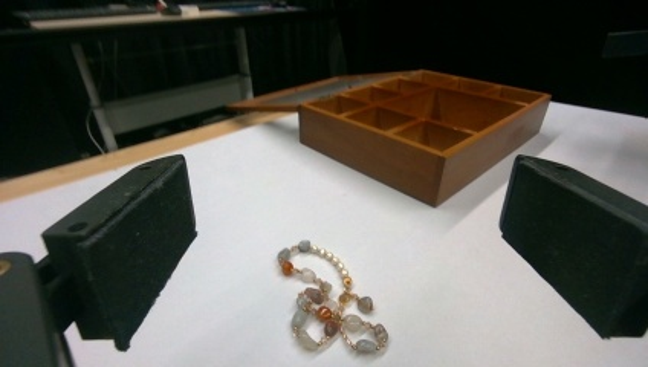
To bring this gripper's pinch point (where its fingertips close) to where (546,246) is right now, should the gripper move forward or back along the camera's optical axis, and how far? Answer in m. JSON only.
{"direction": "back", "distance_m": 0.029}

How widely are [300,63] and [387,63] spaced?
183.1cm

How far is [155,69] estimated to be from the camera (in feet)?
6.472

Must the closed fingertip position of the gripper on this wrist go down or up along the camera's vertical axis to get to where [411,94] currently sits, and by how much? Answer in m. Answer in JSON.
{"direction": "up", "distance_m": 0.118}

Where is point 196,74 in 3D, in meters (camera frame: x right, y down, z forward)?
(-0.841, -0.722, 2.173)

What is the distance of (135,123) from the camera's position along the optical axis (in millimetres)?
1714

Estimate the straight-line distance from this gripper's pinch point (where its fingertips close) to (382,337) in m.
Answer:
0.114

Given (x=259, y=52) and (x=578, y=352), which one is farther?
(x=259, y=52)

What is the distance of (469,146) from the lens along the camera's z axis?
29.5cm

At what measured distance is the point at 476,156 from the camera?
0.316m

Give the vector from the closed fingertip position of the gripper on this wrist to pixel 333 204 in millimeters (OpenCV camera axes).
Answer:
(-1, 17, 195)

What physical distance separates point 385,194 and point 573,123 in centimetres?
35.2

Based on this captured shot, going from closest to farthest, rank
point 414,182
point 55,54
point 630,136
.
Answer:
point 414,182, point 630,136, point 55,54

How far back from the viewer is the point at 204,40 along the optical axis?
212.4 centimetres

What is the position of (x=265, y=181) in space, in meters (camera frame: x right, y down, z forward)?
(-0.061, -0.003, 0.346)

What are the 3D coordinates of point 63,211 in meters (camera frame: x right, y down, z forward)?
(-0.243, 0.026, 0.307)

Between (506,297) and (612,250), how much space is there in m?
0.168

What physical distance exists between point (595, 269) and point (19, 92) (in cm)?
189.1

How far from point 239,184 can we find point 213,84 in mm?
1826

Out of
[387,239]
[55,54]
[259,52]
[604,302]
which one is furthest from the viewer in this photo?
[259,52]

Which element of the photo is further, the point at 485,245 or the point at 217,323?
the point at 485,245

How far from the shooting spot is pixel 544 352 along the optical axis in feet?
0.586

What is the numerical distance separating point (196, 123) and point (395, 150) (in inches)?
92.25

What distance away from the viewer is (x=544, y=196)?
3.24 inches

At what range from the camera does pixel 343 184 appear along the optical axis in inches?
13.25

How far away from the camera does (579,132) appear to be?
17.48 inches

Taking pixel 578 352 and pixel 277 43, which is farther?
pixel 277 43
